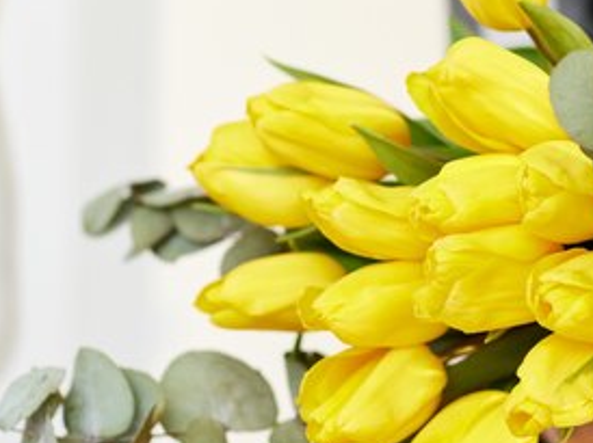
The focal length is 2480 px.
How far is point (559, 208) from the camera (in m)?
0.802
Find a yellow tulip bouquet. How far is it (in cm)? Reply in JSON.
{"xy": [440, 275], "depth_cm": 81.0}
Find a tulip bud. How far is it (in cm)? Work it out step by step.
Pixel: (325, 128)
Opposite edges: (247, 111), (405, 143)
Apparent size = √((405 - 247)² + (143 - 111)²) = 161 px
Real size ≈ 6.0 cm
Distance = focal length · real size / apparent size = 2480 · 6.0 / 161 = 92.4 cm
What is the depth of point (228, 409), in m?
0.944
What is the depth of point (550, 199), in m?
0.800
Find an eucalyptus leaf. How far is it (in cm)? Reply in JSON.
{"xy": [141, 433], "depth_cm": 91.9}
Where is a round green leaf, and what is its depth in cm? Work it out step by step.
Pixel: (215, 394)
Opposite edges: (163, 385), (273, 403)
Apparent size = √((273 - 163)² + (403 - 385)²) = 111 px
Real size ≈ 4.2 cm
Distance = focal length · real size / apparent size = 2480 · 4.2 / 111 = 93.8 cm
